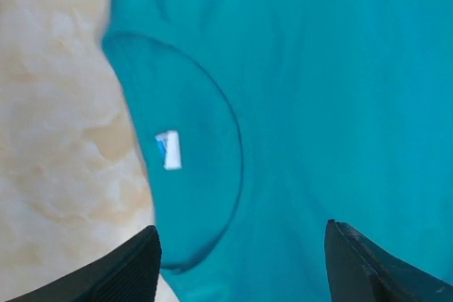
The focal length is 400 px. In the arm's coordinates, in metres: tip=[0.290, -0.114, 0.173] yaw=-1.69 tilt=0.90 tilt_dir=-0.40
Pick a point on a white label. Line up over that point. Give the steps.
White label: pixel (168, 150)
Going straight down, the gripper lands at: (177, 203)
Offset right in the image ~ -0.007 m
Offset up in the image ~ 0.037 m
Image right, in the arm's axes = (cos(yaw), sin(yaw)) = (cos(-1.69), sin(-1.69)) = (-0.119, -0.993)
Image up, in the arm's axes = (-sin(yaw), cos(yaw)) = (0.993, -0.119)
Move = offset right * image right + offset up * image up = -0.007 * (-0.119, -0.993) + 0.037 * (0.993, -0.119) = (0.038, 0.003) m
New position = tip + move = (0.290, -0.114) + (0.038, 0.003) = (0.328, -0.111) m
Distance to move = sqrt(0.038**2 + 0.003**2) = 0.038 m
Lined up before moving (within 0.02 m)? 0.038 >= 0.02, so no
